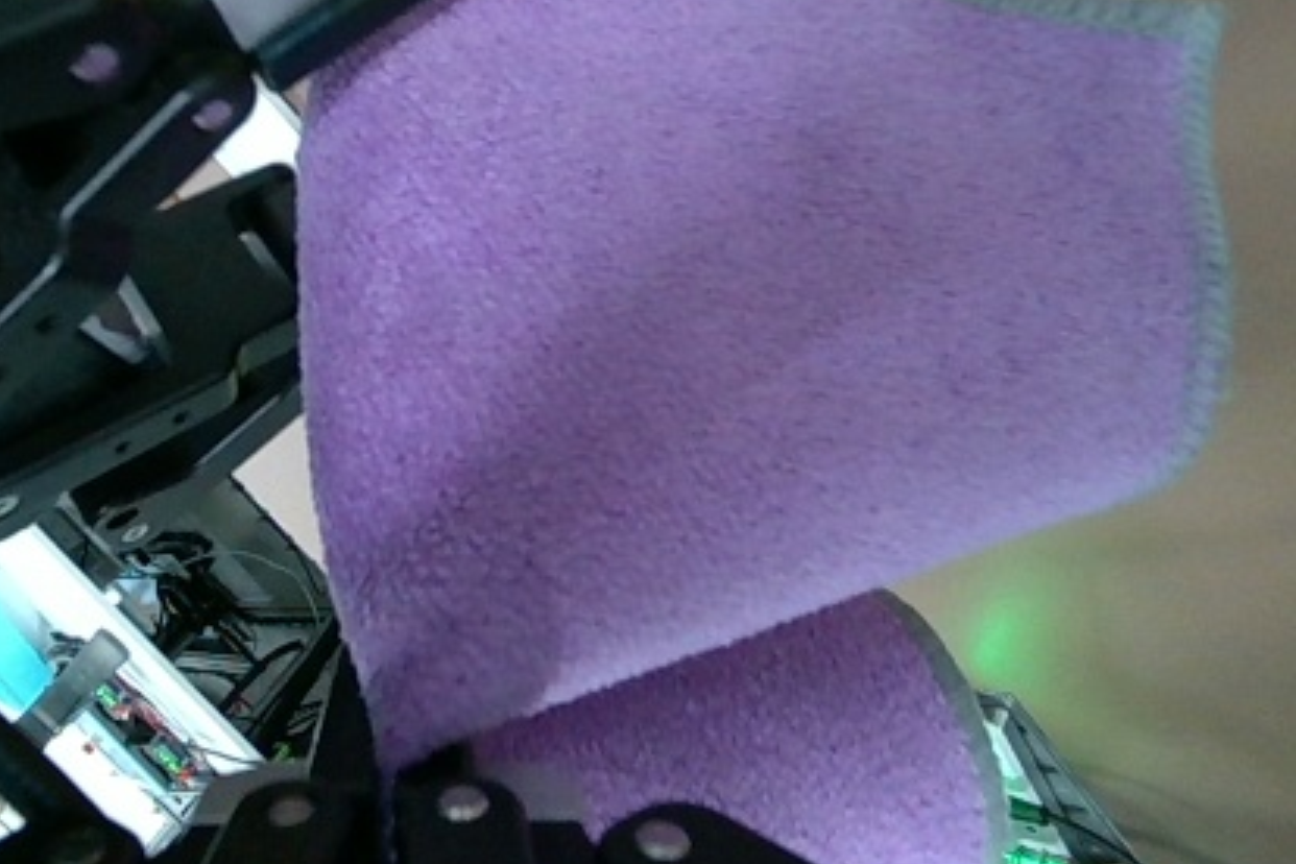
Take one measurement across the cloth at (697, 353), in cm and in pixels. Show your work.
Real size ≈ 10.5 cm
Edge pixels: (300, 253), (1171, 473)
Size in the image = sqrt((1171 - 300)^2 + (473 - 253)^2) = 898 px
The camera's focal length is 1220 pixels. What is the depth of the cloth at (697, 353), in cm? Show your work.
Distance from the camera = focal length * real size / size in the image = 1220 * 10.5 / 898 = 14.3 cm
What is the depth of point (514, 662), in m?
0.129
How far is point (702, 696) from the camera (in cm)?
14.7
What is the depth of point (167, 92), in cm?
13.9
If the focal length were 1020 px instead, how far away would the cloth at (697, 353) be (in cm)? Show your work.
Distance from the camera = focal length * real size / size in the image = 1020 * 10.5 / 898 = 11.9 cm
